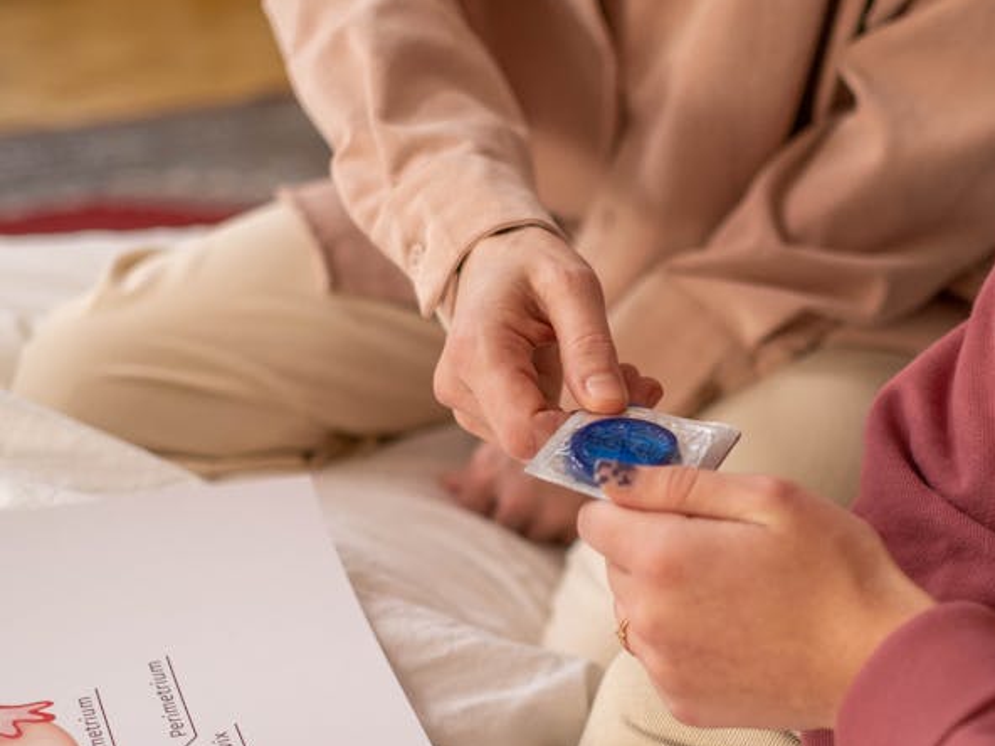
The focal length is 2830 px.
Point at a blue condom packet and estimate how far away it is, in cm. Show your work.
Position in the image: (627, 446)
Edges: (526, 461), (738, 434)
Span in pixels = sqrt((738 - 526)^2 + (461 - 434)^2) = 214 px
Actual span: about 7.0 cm
Distance from the camera = focal length * actual span / span in pixels = 2830 * 7.0 / 214 = 92.6 cm
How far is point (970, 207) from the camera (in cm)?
124.8
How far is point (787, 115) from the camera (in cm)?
129.1
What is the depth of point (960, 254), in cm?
125.7
